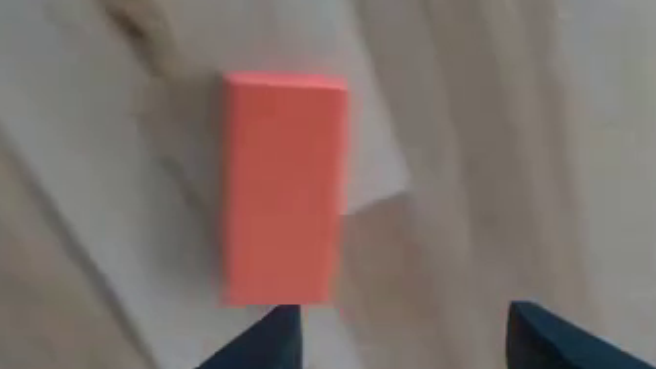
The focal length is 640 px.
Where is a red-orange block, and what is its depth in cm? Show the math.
Location: (286, 108)
Endpoints: (227, 188), (342, 190)
Size in the image = sqrt((342 - 227)**2 + (190 - 188)**2) = 115 px
Physical size ~ 3.0 cm
Distance from the camera = focal length * physical size / size in the image = 640 * 3.0 / 115 = 16.7 cm
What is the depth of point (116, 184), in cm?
16.7
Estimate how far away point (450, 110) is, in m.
0.181
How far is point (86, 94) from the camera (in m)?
0.156
